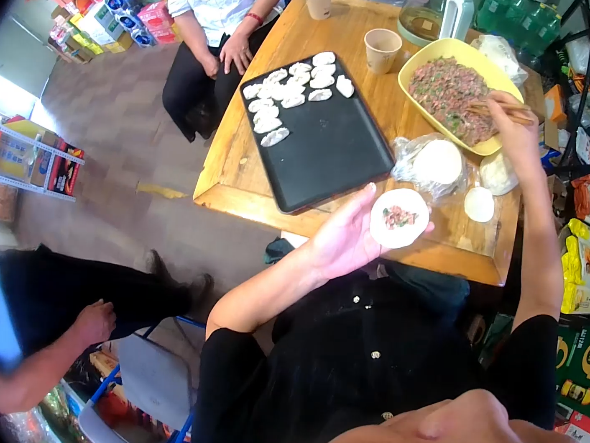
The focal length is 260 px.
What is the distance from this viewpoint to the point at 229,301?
1.217ft

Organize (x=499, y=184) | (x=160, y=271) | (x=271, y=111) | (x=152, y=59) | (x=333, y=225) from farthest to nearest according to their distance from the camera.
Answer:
(x=152, y=59), (x=160, y=271), (x=271, y=111), (x=499, y=184), (x=333, y=225)

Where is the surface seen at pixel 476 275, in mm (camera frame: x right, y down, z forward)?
(341, 104, 393)

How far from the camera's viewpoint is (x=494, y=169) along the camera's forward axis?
14.33 inches

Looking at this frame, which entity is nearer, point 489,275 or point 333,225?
point 333,225

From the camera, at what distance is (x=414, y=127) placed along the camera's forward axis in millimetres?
444

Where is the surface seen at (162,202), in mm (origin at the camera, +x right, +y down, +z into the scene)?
(-738, -100, 1286)

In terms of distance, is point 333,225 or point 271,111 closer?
point 333,225

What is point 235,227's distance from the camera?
1182 millimetres

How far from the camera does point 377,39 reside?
0.438 m

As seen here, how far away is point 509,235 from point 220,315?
1.835ft

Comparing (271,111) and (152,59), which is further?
(152,59)

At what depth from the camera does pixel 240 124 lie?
510mm

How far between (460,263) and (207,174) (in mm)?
531

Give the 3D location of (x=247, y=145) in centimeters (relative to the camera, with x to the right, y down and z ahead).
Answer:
(-9.9, -15.2, 50.2)

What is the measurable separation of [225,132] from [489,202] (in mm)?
563

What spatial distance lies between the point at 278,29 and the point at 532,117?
611 mm

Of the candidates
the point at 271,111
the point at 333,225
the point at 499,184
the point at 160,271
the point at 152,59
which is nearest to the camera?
the point at 333,225

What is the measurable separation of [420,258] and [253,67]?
55.7cm

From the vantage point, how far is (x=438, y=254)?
1.345 ft

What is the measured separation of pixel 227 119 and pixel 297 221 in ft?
0.912

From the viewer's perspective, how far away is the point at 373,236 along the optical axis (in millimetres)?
307

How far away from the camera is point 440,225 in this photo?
417mm
